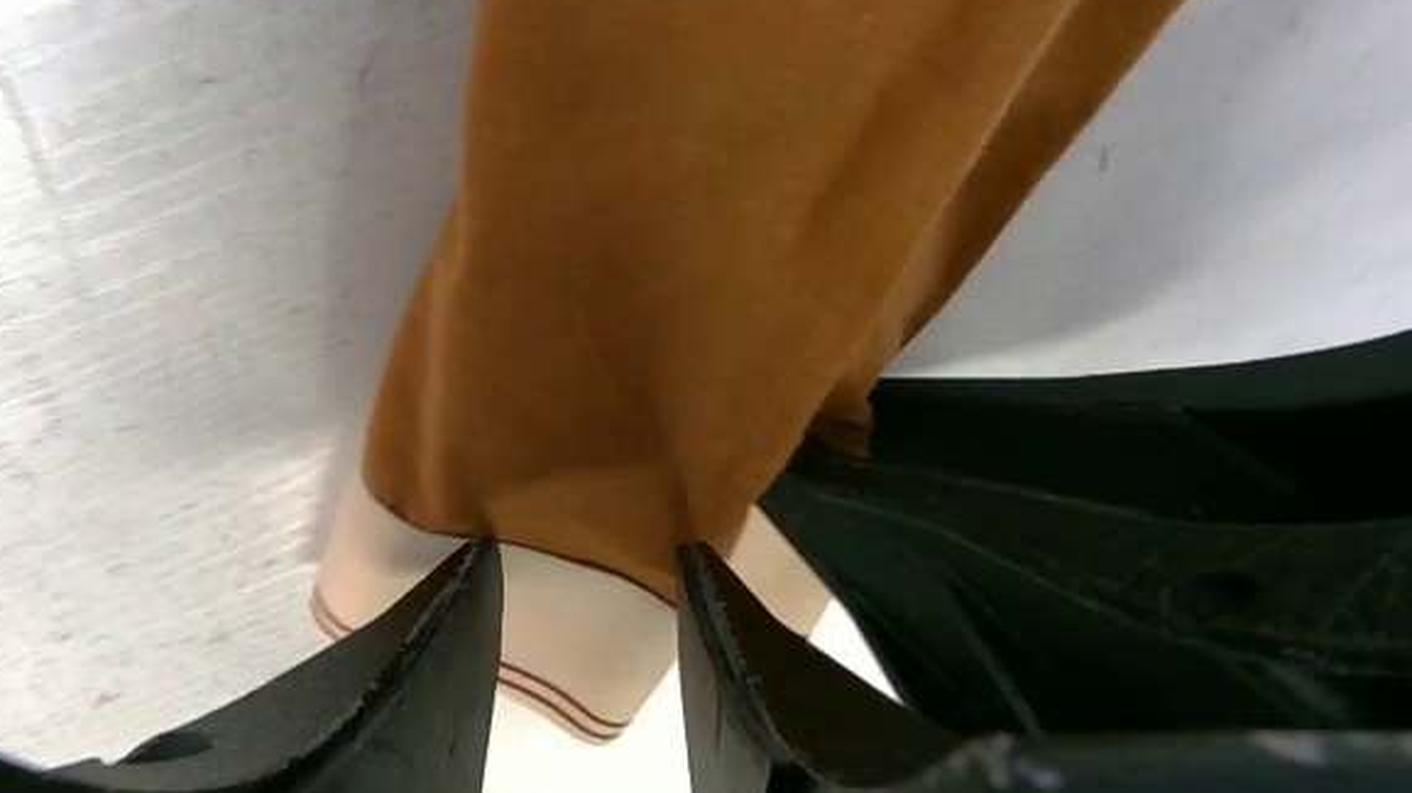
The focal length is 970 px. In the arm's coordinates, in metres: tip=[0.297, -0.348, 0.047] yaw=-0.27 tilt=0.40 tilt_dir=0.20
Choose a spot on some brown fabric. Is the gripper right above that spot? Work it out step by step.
Brown fabric: at (779, 81)
Where the gripper would land: (579, 532)
Gap right in the image ≈ 0.028 m
Gap up in the image ≈ 0.068 m
Image right, in the arm's axes = (cos(yaw), sin(yaw)) = (cos(-0.27), sin(-0.27)) = (0.964, -0.267)
Image up, in the arm's axes = (-sin(yaw), cos(yaw)) = (0.267, 0.964)
Move = gap right × image right + gap up × image up = 0.028 × (0.964, -0.267) + 0.068 × (0.267, 0.964) = (0.045, 0.058) m
Target = tip + move = (0.297, -0.348) + (0.045, 0.058) = (0.342, -0.290) m
Distance to move = √(0.045² + 0.058²) = 0.073 m
Lined up (within 0.02 m)? 0.073 ≥ 0.02, so no
